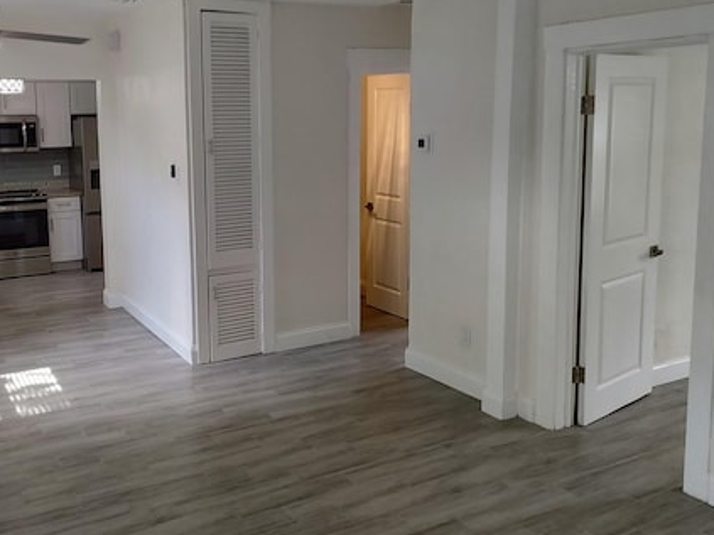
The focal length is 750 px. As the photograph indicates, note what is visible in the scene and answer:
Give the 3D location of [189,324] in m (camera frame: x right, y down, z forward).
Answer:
(-1.16, 0.40, 5.18)

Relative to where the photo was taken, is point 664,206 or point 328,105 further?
point 328,105

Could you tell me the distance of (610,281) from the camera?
4.23 meters

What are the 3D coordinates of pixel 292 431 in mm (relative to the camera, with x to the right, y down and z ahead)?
(-355, 890, 4159)

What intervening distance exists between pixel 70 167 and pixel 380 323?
173 inches

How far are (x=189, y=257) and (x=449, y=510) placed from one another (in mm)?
2505

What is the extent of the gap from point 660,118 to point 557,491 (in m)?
2.14

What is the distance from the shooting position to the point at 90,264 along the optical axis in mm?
8131

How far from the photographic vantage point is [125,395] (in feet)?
15.2

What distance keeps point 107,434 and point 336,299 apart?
217 cm

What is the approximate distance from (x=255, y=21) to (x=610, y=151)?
245 centimetres

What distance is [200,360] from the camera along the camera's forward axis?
5.18 meters

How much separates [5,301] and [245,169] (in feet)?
10.6

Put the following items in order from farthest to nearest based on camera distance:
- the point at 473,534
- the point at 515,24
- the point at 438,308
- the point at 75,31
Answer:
the point at 75,31
the point at 438,308
the point at 515,24
the point at 473,534

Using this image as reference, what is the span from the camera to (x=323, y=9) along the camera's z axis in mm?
5258

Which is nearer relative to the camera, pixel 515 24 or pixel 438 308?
pixel 515 24

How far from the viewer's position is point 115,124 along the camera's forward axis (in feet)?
20.6

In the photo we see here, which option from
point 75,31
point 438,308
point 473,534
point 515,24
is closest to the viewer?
point 473,534

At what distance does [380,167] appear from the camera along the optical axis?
21.4ft

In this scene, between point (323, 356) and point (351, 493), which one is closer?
point (351, 493)

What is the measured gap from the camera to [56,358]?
5280 mm

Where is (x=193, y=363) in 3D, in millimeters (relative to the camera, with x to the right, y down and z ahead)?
(-1132, 663, 5173)

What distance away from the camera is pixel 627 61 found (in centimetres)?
403
